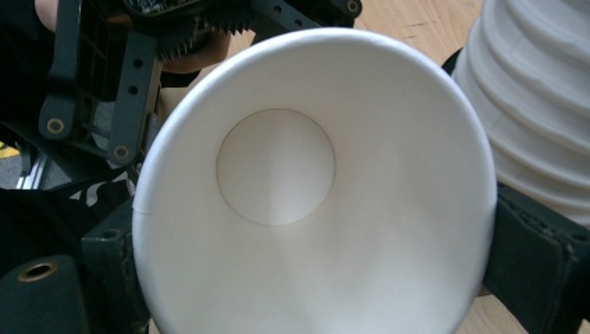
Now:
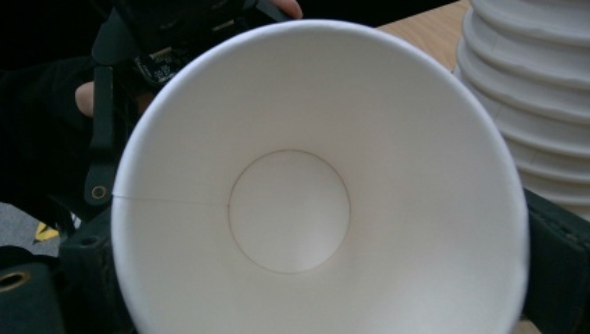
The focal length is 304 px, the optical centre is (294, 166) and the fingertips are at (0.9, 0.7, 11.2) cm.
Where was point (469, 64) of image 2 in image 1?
[479, 58]
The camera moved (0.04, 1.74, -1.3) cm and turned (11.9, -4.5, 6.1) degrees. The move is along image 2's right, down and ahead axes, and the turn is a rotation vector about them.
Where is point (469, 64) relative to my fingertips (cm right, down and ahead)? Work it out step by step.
In image 1: (479, 58)
Lens distortion: small
Corrected for the turn = (479, 58) rotated by (-11.9, 4.5, -6.1) degrees = (492, 102)
Parallax in y = 102 - 64 = 38 px
Pixels from centre = 102 - 166 = -64 px
Depth = (focal length · move down - pixels from centre · move ahead) / parallax = (304 · 1.74 - (-64) · (-1.3)) / 38 = (528.96 - 83.2) / 38 = 445.76 / 38 = 11.7 cm
Right of the camera = (x - centre x) · depth / focal length = (469 - 294) · 11.7 / 304 = 6.7 cm
Down from the camera = (y - centre y) · depth / focal length = (64 - 166) · 11.7 / 304 = -3.9 cm
From the fingertips = (right, down, depth) - fingertips = (6.7, -3.9, 11.7) - (0.9, 0.7, 11.2) = (5.8, -4.6, 0.5) cm
If I closed now, would that point be between the fingertips? no
